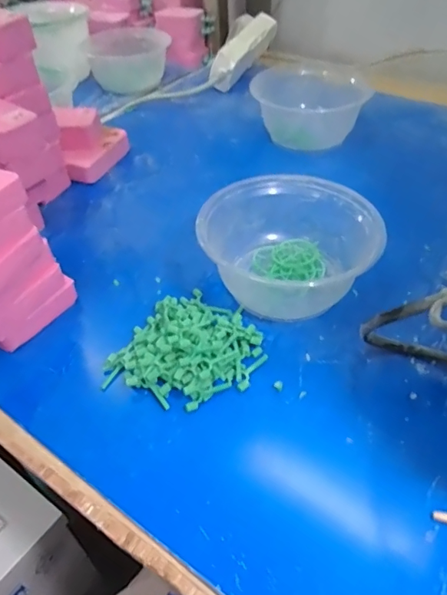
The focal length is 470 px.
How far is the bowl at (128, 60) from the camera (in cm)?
72.3
